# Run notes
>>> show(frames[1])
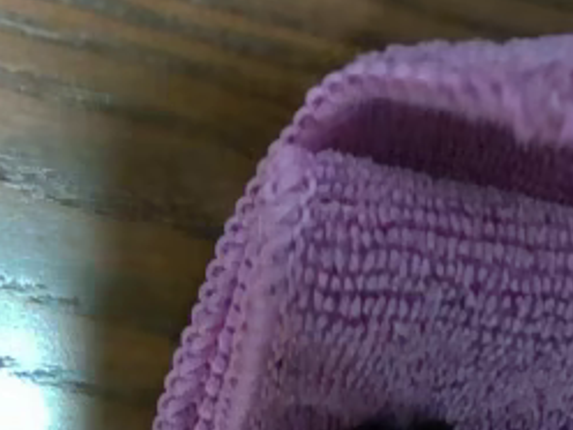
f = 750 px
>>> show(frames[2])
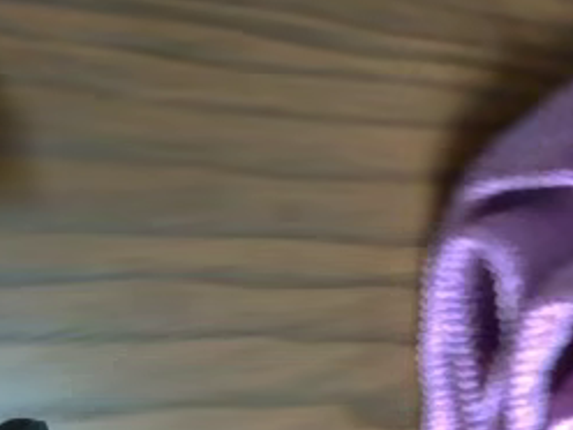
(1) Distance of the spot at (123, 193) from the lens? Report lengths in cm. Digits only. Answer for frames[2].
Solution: 14
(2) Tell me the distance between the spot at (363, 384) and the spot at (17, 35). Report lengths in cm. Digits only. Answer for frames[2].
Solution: 10
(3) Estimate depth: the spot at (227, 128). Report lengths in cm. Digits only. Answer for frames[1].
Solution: 9
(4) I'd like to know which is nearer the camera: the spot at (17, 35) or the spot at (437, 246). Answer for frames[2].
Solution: spot at (17, 35)
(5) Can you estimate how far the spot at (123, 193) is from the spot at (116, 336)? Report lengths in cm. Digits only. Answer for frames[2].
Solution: 3
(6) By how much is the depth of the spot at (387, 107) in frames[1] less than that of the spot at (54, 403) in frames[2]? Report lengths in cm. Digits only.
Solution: 6
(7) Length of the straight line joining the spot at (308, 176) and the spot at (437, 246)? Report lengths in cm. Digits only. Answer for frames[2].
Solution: 3
